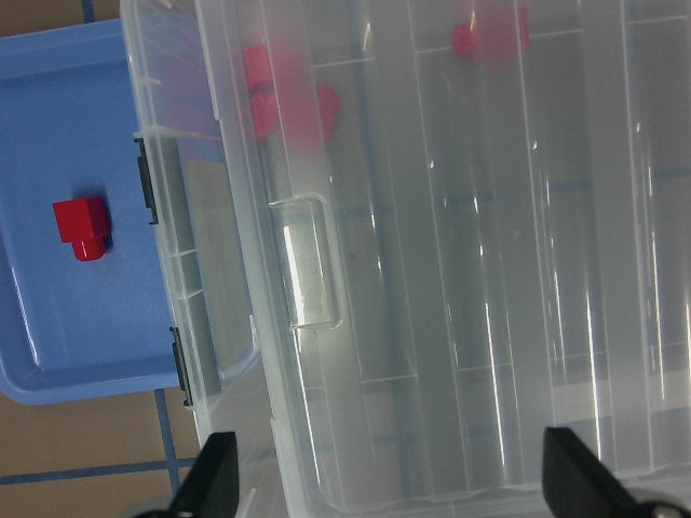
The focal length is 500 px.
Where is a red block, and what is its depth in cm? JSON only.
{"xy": [81, 223], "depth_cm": 44.4}
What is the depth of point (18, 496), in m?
0.516
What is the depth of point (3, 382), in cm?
46.3
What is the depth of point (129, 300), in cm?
47.9
